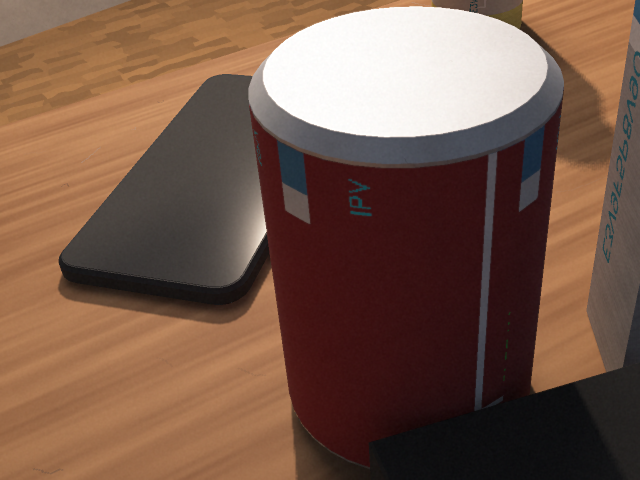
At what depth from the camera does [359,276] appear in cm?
19.7

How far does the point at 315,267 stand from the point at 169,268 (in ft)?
0.395

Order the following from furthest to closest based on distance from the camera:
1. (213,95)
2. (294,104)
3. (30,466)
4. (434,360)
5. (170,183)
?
(213,95)
(170,183)
(30,466)
(434,360)
(294,104)

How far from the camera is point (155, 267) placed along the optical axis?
1.023 ft

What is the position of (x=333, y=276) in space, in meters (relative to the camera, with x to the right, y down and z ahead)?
(0.003, 0.009, 0.201)

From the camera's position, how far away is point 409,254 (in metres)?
0.190

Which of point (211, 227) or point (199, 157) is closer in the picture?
point (211, 227)

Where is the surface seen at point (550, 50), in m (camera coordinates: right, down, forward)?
(0.118, -0.097, 0.442)

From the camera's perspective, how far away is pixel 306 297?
0.698ft

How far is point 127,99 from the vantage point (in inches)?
17.07

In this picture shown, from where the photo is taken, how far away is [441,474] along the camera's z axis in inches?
8.16

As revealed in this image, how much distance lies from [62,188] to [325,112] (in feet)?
0.715

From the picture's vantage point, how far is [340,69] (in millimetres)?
202

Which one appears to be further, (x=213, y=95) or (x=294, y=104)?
(x=213, y=95)

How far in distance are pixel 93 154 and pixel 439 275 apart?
0.797 feet

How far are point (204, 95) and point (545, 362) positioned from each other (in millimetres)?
218

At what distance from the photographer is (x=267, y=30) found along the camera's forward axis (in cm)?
246.7
